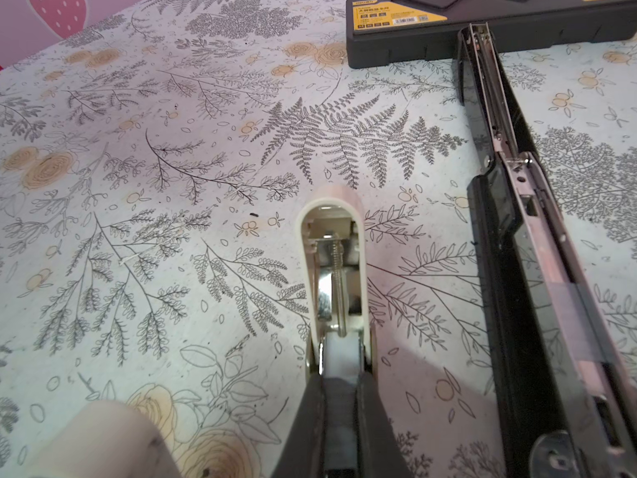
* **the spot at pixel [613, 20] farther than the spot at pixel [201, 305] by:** 0.047 meters
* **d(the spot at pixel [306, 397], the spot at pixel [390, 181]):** 0.133 meters
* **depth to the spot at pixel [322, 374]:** 0.099 meters
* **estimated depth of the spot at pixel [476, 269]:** 0.139 meters
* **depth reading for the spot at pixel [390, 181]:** 0.179 meters
